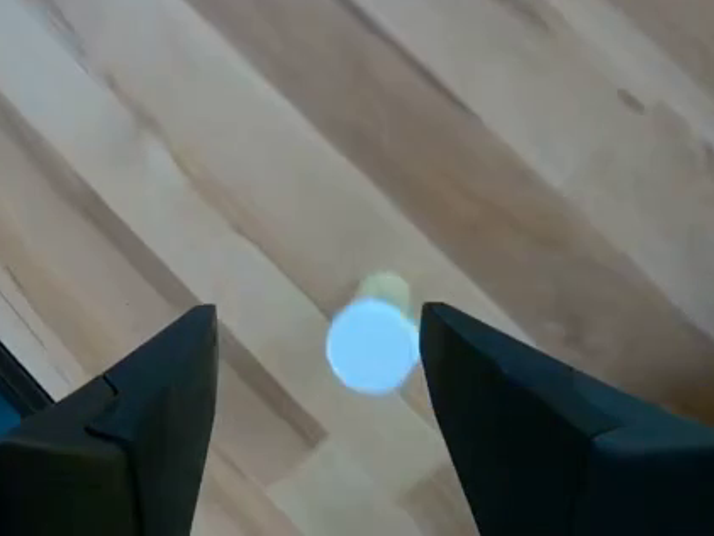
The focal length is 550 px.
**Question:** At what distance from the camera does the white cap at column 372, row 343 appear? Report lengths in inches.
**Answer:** 6.5

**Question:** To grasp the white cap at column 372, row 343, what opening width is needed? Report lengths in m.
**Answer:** 0.027

